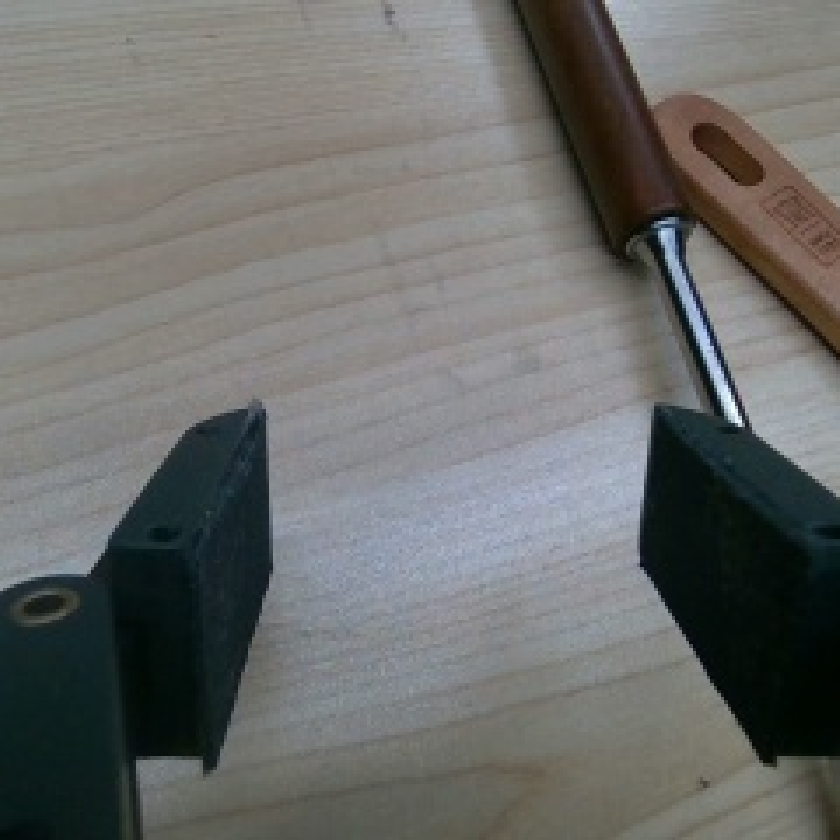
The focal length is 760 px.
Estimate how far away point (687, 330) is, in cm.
14.8
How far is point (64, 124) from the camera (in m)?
0.167
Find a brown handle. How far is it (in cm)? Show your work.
Pixel: (621, 155)
Edge pixels: (569, 128), (644, 100)
Size in the image = sqrt((644 - 569)^2 + (128 - 100)^2) = 80 px
True size ≈ 1.7 cm
Distance = focal length * true size / size in the image = 760 * 1.7 / 80 = 16.1 cm
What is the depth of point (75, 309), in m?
0.149
